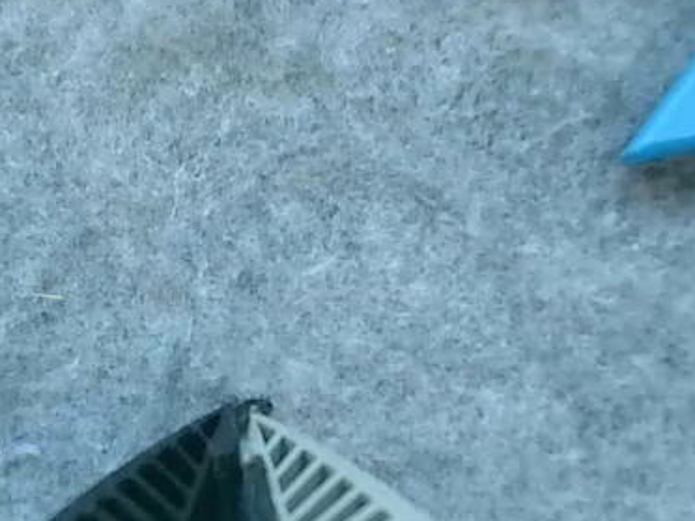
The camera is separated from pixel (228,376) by 13.9 cm.
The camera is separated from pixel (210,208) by 14.3 cm.
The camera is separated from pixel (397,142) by 14.0 cm.
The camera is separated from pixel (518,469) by 13.1 cm.
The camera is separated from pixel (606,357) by 13.1 cm.
